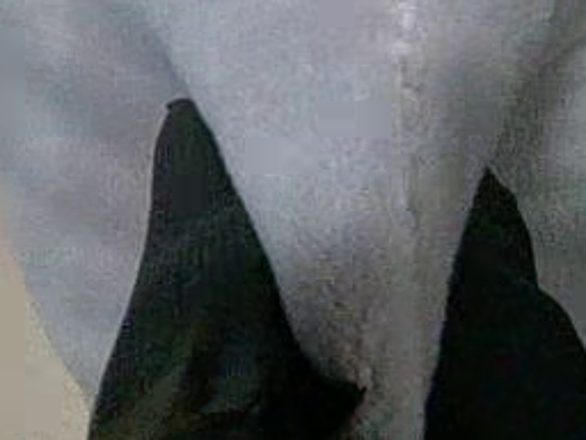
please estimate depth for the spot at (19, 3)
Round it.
0.12m

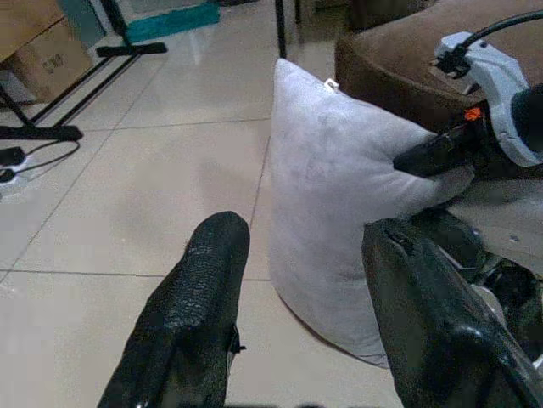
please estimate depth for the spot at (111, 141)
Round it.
1.11m

